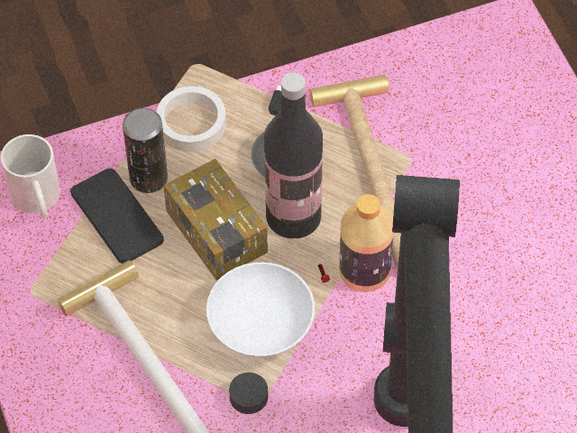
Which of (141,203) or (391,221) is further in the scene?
(141,203)

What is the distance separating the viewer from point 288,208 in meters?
2.48

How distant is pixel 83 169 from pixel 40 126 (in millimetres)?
1098

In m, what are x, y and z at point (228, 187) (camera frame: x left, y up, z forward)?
(0.081, 0.039, 2.514)

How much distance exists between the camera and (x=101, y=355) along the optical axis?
2448 millimetres

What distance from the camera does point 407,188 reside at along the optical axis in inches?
75.21

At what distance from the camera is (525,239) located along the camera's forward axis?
2544 mm

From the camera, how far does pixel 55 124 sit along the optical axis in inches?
145.11

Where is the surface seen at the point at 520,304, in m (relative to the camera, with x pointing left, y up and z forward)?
(-0.309, -0.117, 2.488)

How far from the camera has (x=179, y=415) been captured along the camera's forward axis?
2.37 metres

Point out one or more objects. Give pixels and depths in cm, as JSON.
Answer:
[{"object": "bowl", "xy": [261, 309], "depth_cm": 248.0}]

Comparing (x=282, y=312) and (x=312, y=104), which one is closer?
(x=282, y=312)

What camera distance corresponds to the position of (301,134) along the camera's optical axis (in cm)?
237.1

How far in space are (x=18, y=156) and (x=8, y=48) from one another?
1.27 m

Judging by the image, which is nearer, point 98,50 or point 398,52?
point 398,52

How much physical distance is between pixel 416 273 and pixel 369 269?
0.54 meters

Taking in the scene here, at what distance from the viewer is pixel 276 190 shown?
96.88 inches

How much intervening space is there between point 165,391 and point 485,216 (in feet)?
1.68
